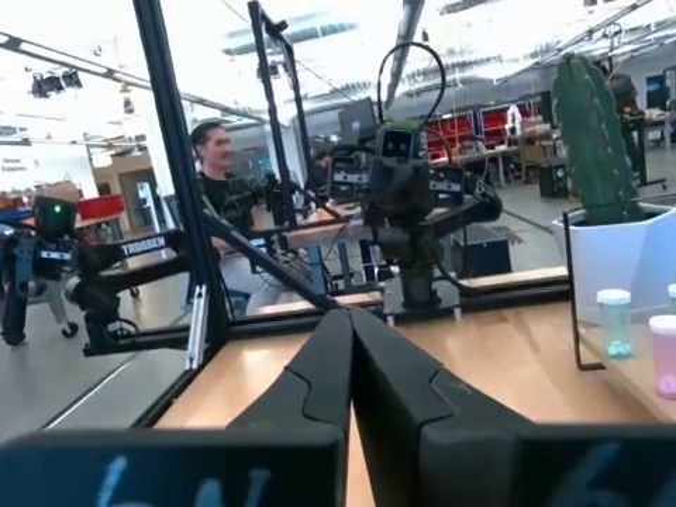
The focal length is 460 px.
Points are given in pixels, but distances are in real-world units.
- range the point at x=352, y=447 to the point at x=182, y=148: 0.56 metres
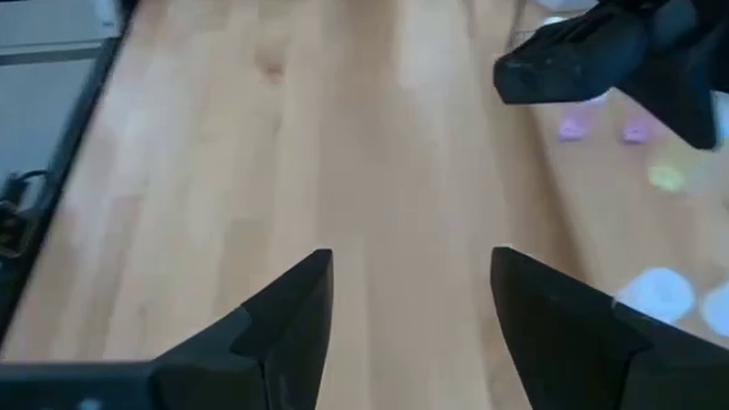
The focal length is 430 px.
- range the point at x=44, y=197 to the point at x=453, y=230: 0.44 metres
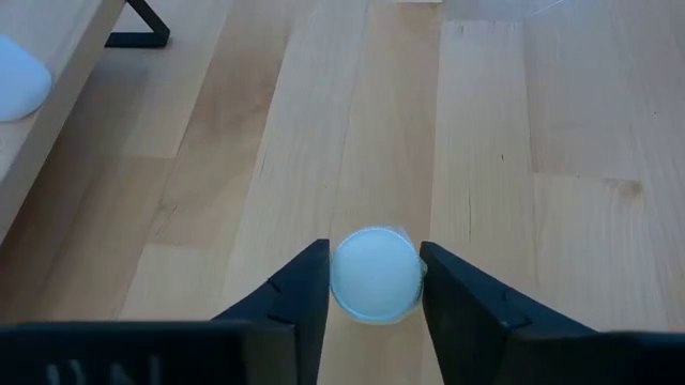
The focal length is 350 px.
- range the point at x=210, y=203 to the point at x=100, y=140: 0.09 metres
